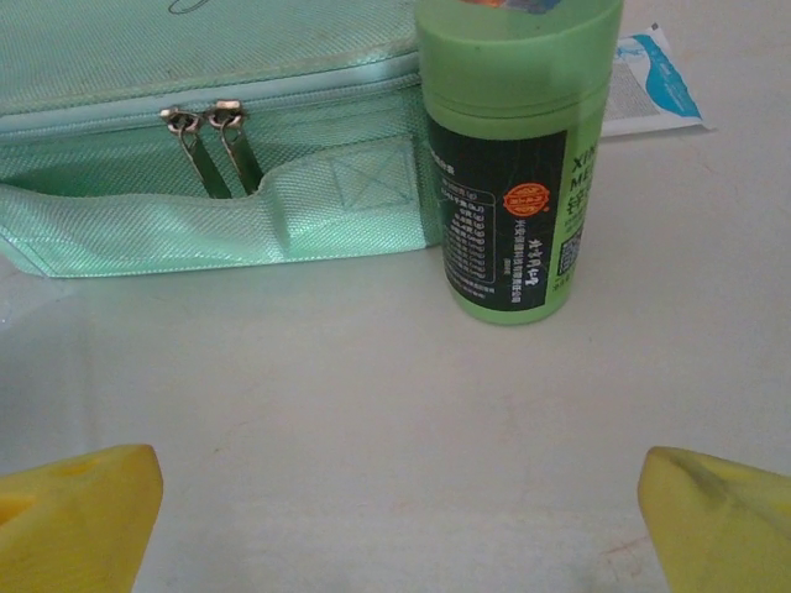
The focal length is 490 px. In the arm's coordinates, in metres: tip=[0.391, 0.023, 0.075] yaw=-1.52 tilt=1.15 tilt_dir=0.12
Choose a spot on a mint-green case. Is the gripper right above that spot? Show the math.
Mint-green case: at (105, 198)
Where the gripper would land: (429, 543)
Offset right in the image: about -0.108 m
Offset up in the image: about 0.104 m
Image right, in the arm's axes = (cos(yaw), sin(yaw)) = (cos(-1.52), sin(-1.52)) = (0.051, -0.999)
Image up, in the arm's axes = (-sin(yaw), cos(yaw)) = (0.999, 0.051)
Move = offset right * image right + offset up * image up = -0.108 * (0.051, -0.999) + 0.104 * (0.999, 0.051) = (0.098, 0.113) m
Target = tip + move = (0.391, 0.023) + (0.098, 0.113) = (0.489, 0.136) m
Distance to move = sqrt(0.098^2 + 0.113^2) = 0.150 m
Lined up (within 0.02 m)? 0.150 >= 0.02, so no
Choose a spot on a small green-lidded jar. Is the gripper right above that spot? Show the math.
Small green-lidded jar: at (514, 71)
Where the gripper would land: (429, 543)
Offset right in the image: about 0.032 m
Offset up in the image: about 0.076 m
Image right, in the arm's axes = (cos(yaw), sin(yaw)) = (cos(-1.52), sin(-1.52)) = (0.051, -0.999)
Image up, in the arm's axes = (-sin(yaw), cos(yaw)) = (0.999, 0.051)
Move = offset right * image right + offset up * image up = 0.032 * (0.051, -0.999) + 0.076 * (0.999, 0.051) = (0.078, -0.028) m
Target = tip + move = (0.391, 0.023) + (0.078, -0.028) = (0.469, -0.005) m
Distance to move = sqrt(0.078^2 + (-0.028)^2) = 0.083 m
Lined up (within 0.02 m)? 0.083 >= 0.02, so no
